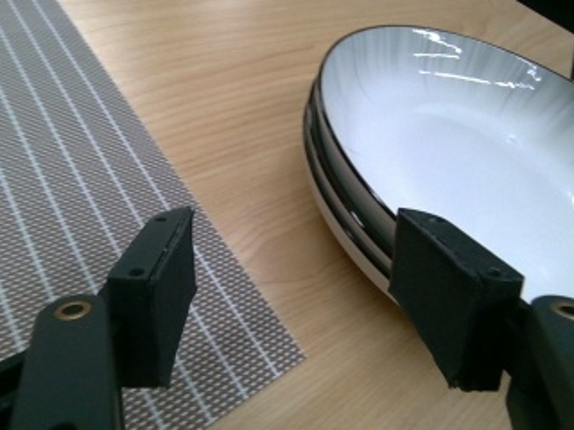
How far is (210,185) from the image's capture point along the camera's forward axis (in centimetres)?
17.1

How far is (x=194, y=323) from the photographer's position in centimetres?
13.1

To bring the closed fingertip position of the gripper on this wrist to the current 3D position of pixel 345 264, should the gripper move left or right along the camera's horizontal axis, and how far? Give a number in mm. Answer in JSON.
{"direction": "right", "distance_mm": 23}

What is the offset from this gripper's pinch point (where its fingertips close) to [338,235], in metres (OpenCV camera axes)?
(0.017, 0.000, 0.029)

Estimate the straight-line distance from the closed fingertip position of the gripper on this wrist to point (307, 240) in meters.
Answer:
0.054

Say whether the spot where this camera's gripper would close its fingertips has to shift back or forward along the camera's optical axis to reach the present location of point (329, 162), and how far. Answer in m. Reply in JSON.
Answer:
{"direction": "forward", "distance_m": 0.020}

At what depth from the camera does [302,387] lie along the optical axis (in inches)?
5.10

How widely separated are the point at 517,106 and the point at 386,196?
11.6 cm

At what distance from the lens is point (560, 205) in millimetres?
197

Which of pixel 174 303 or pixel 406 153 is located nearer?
pixel 174 303

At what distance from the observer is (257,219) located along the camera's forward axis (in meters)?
0.167

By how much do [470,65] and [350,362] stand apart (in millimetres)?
177

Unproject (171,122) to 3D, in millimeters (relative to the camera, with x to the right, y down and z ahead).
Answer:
(-58, -46, 189)

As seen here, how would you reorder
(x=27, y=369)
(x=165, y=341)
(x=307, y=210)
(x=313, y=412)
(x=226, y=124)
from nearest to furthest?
(x=27, y=369) < (x=165, y=341) < (x=313, y=412) < (x=307, y=210) < (x=226, y=124)

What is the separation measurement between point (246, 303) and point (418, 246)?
73 mm

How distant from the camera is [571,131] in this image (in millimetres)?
213

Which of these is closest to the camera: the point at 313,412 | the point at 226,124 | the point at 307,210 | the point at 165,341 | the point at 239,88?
the point at 165,341

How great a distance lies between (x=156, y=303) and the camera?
0.070 metres

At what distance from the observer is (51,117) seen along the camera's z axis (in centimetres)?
17.0

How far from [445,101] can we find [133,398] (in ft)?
0.679

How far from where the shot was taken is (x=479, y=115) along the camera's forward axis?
0.727ft

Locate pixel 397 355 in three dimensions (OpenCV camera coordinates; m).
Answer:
(0.041, 0.052, 0.147)

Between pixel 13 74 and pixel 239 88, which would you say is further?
pixel 239 88

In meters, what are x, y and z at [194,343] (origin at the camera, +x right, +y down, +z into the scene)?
(-0.031, 0.043, 0.127)

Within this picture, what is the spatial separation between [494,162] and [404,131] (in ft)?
0.166
